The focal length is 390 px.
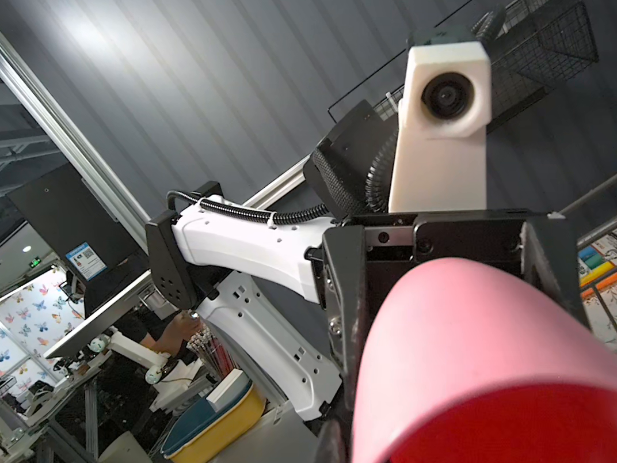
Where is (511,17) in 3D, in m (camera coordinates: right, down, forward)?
(0.336, -0.331, 0.596)

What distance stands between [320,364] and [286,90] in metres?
0.450

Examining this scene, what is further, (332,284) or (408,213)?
(408,213)

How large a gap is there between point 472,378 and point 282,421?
0.846 meters

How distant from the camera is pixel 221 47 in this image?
2.297 feet

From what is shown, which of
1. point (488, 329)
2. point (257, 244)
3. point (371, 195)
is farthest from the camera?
point (257, 244)

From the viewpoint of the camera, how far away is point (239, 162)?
0.761 metres

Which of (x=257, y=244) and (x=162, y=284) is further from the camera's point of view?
(x=162, y=284)

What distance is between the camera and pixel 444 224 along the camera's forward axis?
0.595 ft

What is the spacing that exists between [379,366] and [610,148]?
2.649 ft

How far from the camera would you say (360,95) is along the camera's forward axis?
690 mm

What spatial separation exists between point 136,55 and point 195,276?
1.494ft

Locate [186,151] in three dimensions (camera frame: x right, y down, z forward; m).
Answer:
(-0.227, -0.145, 0.768)

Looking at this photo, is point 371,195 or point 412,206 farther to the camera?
point 371,195

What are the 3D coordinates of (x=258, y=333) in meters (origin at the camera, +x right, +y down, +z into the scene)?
(-0.059, 0.118, 0.494)

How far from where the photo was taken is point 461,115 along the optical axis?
0.541ft

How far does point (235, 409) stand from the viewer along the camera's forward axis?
87.8 centimetres

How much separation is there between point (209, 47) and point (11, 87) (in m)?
0.364

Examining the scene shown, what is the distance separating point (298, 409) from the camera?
1.663 feet

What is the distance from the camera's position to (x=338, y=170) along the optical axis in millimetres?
267

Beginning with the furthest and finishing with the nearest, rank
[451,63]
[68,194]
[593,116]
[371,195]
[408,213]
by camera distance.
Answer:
[68,194] > [593,116] > [371,195] > [408,213] > [451,63]

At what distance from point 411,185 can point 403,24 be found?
0.561 metres

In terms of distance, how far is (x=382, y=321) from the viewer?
0.365 ft
